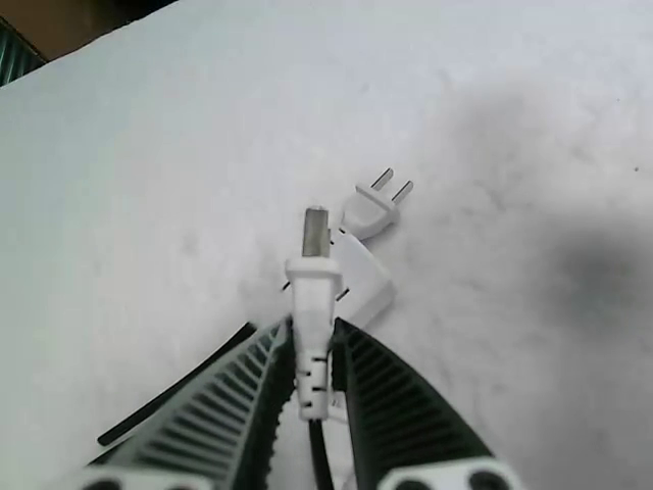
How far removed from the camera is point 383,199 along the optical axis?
20.5cm

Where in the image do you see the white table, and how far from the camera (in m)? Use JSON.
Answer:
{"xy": [153, 153], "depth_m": 0.282}

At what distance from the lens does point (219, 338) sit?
0.208 metres

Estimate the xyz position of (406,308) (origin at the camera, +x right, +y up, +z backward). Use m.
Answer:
(0.032, -0.026, -0.188)

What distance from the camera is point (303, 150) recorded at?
9.66 inches

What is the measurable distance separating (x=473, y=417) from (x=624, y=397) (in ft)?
0.160

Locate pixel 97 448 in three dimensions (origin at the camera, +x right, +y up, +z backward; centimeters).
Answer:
(-10.0, -8.8, -20.0)

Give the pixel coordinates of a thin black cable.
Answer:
(141, 417)

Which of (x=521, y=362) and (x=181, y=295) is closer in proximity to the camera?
(x=521, y=362)

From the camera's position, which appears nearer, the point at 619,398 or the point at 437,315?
the point at 619,398

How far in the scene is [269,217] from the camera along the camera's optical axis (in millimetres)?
231

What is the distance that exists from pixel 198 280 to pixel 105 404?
68 mm

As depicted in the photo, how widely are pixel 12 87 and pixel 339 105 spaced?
29.8 cm

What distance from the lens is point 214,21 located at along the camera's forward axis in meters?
0.328

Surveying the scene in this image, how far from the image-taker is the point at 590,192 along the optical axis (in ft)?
0.615

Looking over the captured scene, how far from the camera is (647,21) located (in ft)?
0.715

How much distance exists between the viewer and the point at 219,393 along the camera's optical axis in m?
0.096

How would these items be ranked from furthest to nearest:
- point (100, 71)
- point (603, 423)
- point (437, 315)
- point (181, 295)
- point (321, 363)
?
point (100, 71), point (181, 295), point (437, 315), point (603, 423), point (321, 363)

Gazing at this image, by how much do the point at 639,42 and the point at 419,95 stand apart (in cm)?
10.2
